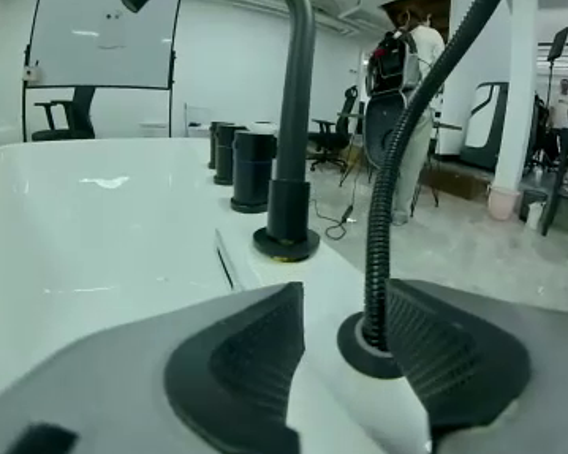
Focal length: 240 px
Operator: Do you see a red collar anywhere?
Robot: no
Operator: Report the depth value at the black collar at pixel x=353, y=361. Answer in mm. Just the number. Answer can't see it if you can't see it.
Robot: 110
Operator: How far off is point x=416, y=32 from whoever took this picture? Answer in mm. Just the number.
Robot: 947
